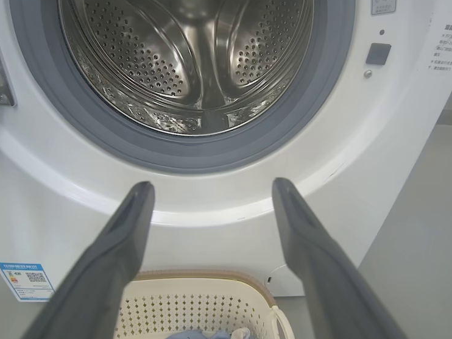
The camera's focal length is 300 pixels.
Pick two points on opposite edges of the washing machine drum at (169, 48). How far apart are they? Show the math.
True size ≈ 31.7 cm
Edges: (21, 48), (348, 48)
Size in pixels = 348 − 21 = 327 px
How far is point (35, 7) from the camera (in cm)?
25.6
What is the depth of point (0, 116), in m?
0.31
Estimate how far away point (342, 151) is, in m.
0.37
